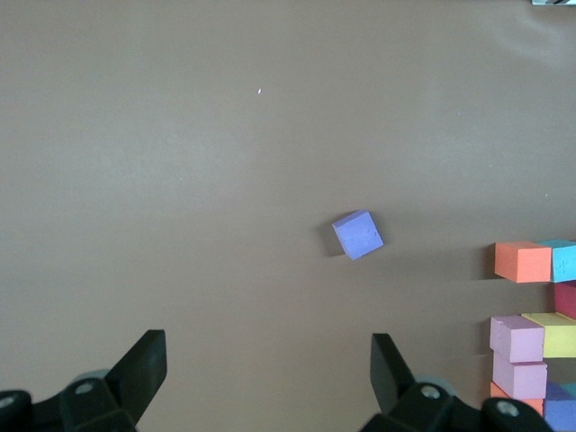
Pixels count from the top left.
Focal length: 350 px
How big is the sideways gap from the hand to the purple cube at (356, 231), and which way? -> 0.119 metres right
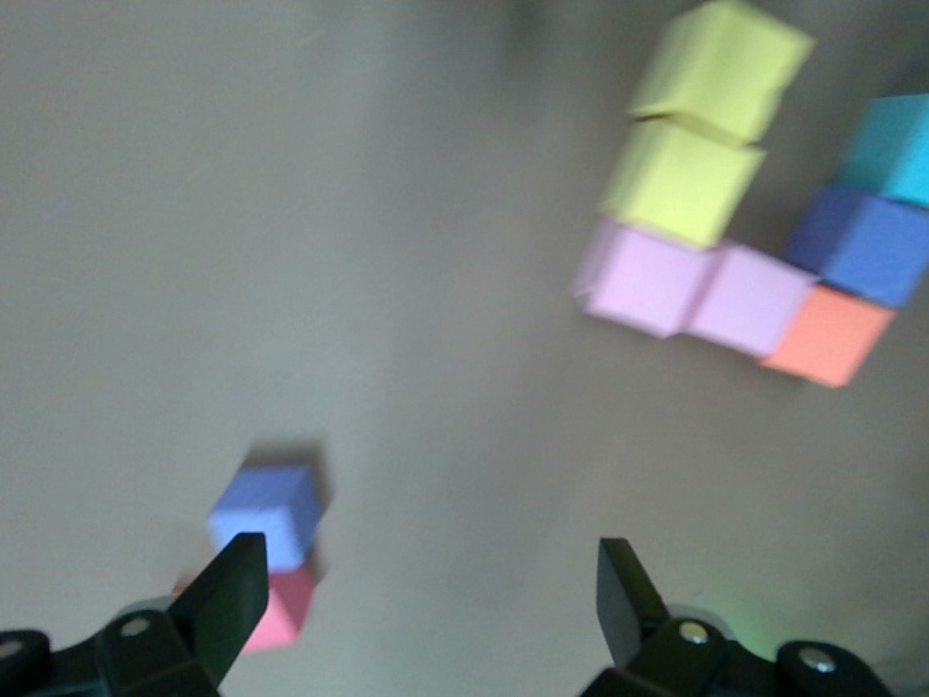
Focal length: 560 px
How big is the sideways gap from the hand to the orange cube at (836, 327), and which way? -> 0.260 metres right
